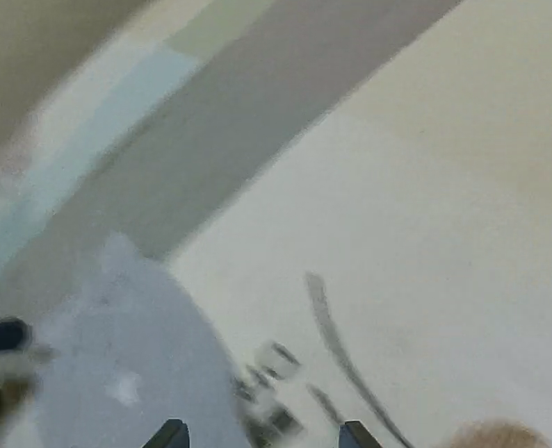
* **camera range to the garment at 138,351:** 24cm
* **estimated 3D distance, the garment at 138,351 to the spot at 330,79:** 19cm
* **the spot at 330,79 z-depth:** 30cm
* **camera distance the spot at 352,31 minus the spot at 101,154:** -14cm
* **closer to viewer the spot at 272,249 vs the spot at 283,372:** the spot at 283,372
